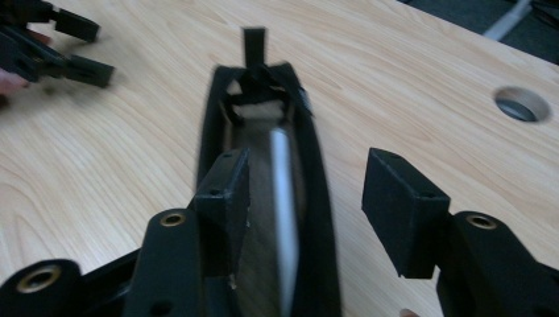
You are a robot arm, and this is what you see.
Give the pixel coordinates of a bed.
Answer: I'd need a view that shows the bed, and this one doesn't.
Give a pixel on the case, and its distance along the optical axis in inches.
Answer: column 264, row 198, 8.8 in
